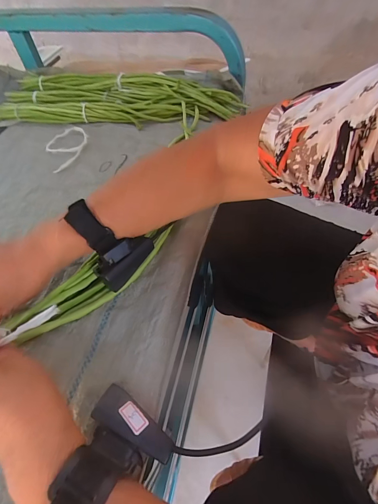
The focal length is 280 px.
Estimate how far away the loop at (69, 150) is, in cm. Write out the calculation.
Edges: (53, 172), (88, 140)
Physical size ≈ 8.7 cm
Size in pixels = √((88 - 53)² + (172 - 140)²) = 47 px
Depth = focal length · physical size / size in pixels = 280 · 8.7 / 47 = 51.8 cm
